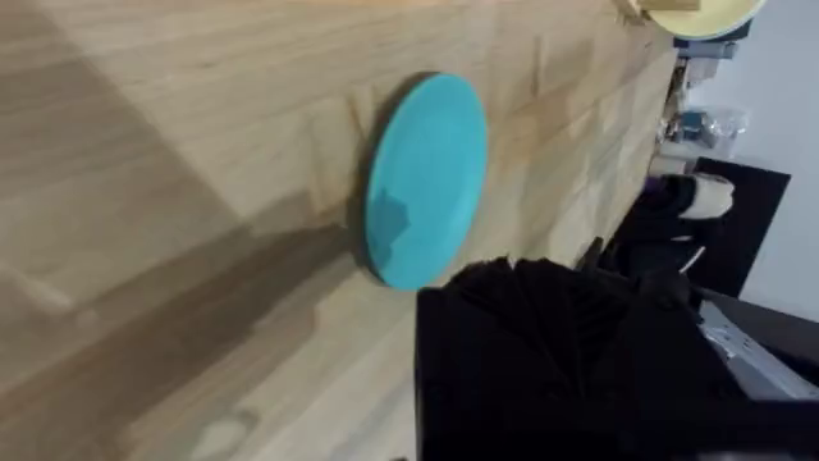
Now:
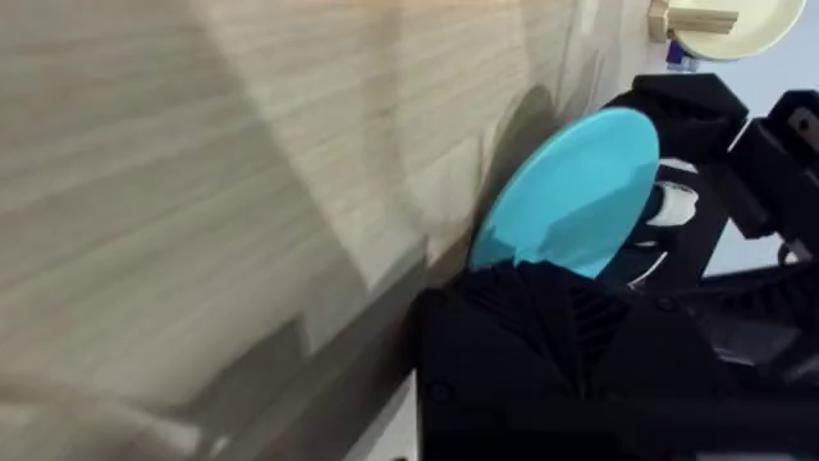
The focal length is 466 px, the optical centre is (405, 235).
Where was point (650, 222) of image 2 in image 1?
[683, 215]
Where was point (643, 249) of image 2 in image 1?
[675, 243]
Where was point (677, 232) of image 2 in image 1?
[714, 225]
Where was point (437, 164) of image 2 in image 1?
[291, 116]
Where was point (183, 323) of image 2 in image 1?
[21, 199]
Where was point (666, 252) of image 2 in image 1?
[703, 247]
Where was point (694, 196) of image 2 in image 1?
[729, 186]
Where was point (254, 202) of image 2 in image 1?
[74, 121]
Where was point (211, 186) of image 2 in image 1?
[29, 104]
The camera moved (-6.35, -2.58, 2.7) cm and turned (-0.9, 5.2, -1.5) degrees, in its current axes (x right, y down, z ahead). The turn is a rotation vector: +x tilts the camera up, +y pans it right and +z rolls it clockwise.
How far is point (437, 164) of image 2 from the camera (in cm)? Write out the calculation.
Same point in image 1: (291, 116)
Lens distortion: small
Without the rotation = (291, 116) rotated by (0.9, -5.2, 1.5) degrees = (248, 101)
Parallax in x = 248 − 437 = -189 px
Pixels from centre = 248 − 405 = -157 px
Depth = (focal length × move right − pixels from centre × move ahead) / parallax = (466 × (-6.35) − (-157) × 2.7) / (-189) = (-2959.1 − (-423.9)) / (-189) = -2535.2 / (-189) = 13.4 cm
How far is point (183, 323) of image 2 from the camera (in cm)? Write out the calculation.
Same point in image 1: (21, 199)
Lens distortion: small
Without the rotation = (21, 199) rotated by (0.9, -5.2, 1.5) degrees = (-55, 177)
Parallax in x = -55 − 183 = -238 px
Pixels from centre = -55 − 405 = -460 px
Depth = (focal length × move right − pixels from centre × move ahead) / parallax = (466 × (-6.35) − (-460) × 2.7) / (-238) = (-2959.1 − (-1242)) / (-238) = -1717.1 / (-238) = 7.2 cm
